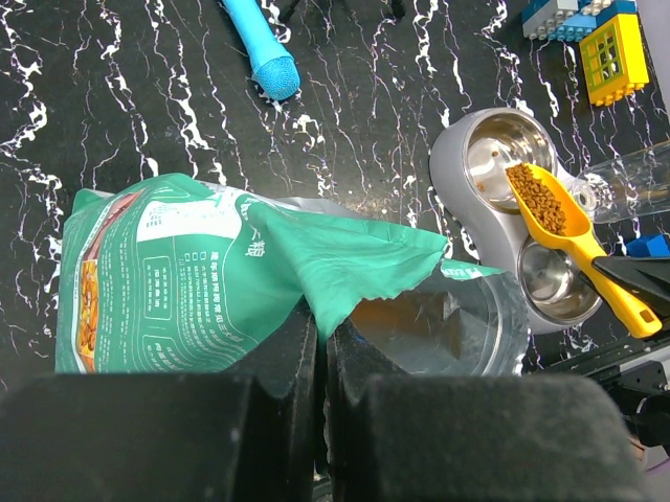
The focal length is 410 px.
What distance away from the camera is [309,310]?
0.409 feet

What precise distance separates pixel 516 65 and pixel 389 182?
267 mm

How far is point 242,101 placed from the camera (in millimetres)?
483

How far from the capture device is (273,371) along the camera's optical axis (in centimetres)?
7.9

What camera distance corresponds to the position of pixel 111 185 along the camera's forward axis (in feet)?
1.452

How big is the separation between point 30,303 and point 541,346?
61.5 centimetres

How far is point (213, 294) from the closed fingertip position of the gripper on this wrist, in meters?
0.047

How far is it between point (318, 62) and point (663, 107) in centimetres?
55.2

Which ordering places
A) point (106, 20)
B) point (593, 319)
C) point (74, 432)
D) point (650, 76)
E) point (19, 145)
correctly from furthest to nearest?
point (650, 76), point (593, 319), point (106, 20), point (19, 145), point (74, 432)

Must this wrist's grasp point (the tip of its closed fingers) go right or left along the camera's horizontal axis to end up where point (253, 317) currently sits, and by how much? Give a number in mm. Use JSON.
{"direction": "left", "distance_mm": 27}

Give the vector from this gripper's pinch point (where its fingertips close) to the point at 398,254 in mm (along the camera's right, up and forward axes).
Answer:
(30, 18, 13)

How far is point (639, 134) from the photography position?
62.0 cm

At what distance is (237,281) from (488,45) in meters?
0.571

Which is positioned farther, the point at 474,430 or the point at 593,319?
the point at 593,319

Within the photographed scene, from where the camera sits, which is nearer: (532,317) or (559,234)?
(559,234)

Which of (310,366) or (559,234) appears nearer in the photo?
(310,366)

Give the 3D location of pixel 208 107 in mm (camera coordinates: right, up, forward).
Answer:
(-137, 171, 473)

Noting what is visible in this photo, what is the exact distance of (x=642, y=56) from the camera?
546 mm

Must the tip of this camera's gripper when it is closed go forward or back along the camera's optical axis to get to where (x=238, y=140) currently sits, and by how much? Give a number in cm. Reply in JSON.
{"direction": "forward", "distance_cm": 32.8}

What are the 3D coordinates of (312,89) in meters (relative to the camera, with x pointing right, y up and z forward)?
(-0.018, 0.203, 0.504)

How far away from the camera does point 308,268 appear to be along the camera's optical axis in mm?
134

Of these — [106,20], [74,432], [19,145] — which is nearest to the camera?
[74,432]

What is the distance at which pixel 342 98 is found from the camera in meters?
0.512

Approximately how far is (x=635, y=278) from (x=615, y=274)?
2.0 centimetres

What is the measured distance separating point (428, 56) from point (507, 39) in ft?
0.430

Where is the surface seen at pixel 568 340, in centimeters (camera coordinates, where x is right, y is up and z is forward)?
(33.5, -11.9, 56.3)

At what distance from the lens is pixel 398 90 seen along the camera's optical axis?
1.741 ft
